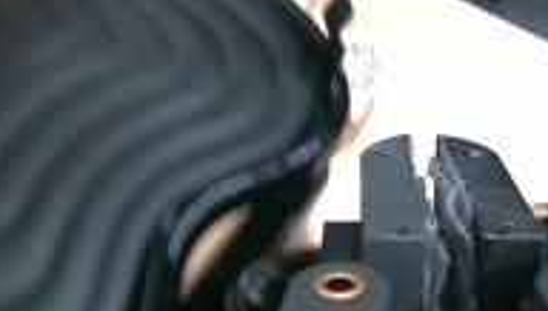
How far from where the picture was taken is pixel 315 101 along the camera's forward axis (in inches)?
13.84

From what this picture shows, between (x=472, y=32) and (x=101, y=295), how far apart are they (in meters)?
0.406

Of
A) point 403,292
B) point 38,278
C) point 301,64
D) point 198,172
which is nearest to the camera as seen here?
point 403,292

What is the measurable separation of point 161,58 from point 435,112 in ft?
0.777

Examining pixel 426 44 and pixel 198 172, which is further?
pixel 426 44

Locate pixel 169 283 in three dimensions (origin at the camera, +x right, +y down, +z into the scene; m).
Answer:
(-0.046, 0.058, 0.286)

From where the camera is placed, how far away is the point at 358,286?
7.2 centimetres

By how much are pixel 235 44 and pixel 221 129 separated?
0.054 m

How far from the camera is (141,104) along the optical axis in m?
0.323

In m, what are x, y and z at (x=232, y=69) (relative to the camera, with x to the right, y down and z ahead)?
(-0.021, -0.046, 0.347)

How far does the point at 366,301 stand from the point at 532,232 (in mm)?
24

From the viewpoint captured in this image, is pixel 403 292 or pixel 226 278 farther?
pixel 226 278

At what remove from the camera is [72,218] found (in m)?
0.285

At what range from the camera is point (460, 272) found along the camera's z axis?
80 mm

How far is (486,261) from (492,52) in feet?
1.628

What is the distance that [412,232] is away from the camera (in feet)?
0.256

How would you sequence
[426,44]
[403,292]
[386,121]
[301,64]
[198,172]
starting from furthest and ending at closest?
[426,44], [386,121], [301,64], [198,172], [403,292]

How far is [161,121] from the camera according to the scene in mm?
322

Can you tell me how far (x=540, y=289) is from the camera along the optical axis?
0.068 m

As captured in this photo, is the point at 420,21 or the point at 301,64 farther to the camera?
the point at 420,21

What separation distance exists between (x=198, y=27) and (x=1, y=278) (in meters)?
0.163

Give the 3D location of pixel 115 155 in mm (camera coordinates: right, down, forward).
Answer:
(-73, 0, 306)

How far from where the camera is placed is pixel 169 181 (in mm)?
309
